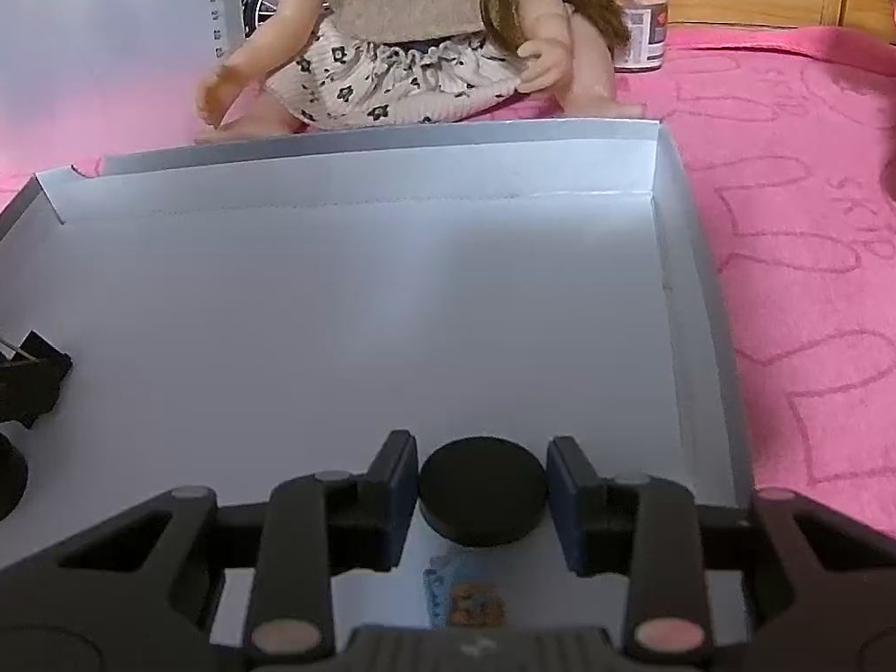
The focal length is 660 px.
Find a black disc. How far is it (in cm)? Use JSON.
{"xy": [482, 492], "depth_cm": 15.9}
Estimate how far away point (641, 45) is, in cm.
31.8
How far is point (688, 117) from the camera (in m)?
0.30
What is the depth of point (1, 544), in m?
0.17
